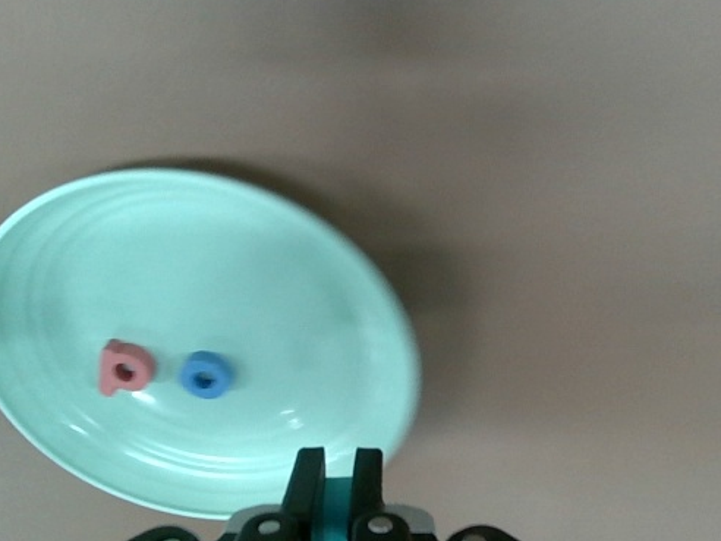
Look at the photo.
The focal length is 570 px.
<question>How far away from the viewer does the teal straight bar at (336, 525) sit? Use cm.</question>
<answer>13.9 cm.</answer>
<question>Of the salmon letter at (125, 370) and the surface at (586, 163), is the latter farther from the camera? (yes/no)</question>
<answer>No.</answer>
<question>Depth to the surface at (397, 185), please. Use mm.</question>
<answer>233 mm.</answer>
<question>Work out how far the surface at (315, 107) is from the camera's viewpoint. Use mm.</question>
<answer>219 mm.</answer>
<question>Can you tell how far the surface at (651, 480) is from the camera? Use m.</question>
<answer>0.312 m.</answer>
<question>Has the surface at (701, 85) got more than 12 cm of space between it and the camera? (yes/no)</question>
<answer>Yes.</answer>
